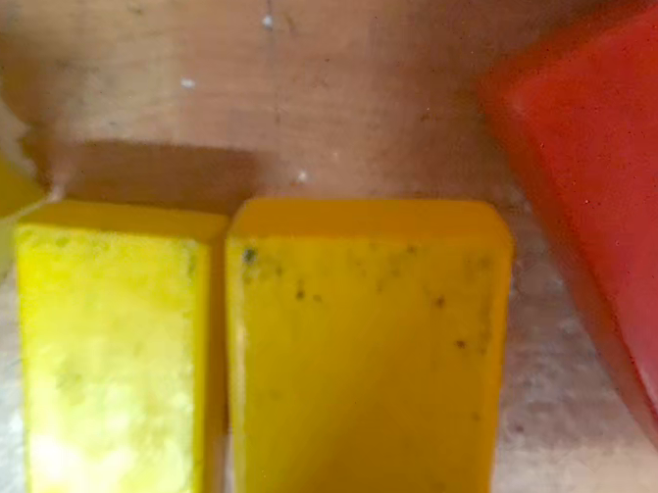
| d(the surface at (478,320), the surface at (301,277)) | 1.9 cm |
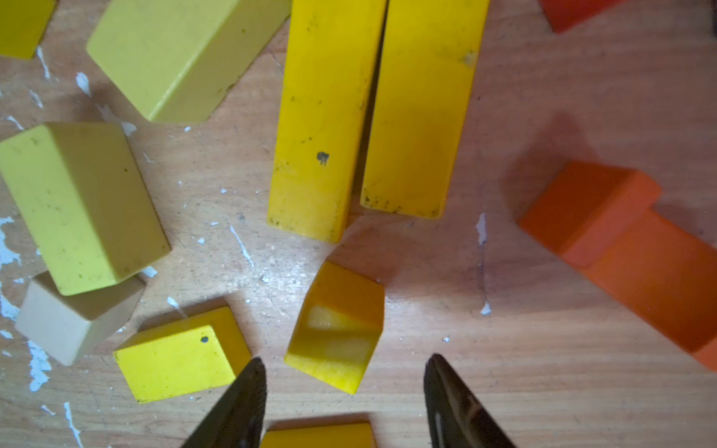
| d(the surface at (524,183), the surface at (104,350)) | 22.8 cm |
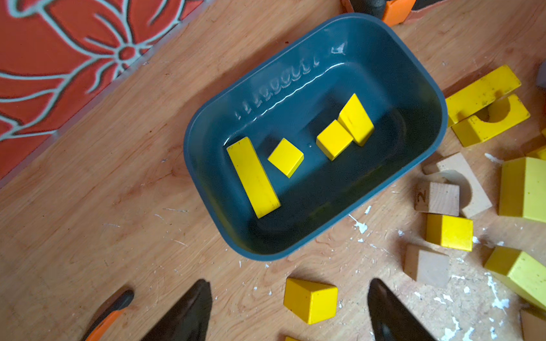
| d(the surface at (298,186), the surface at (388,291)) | 18.5 cm |
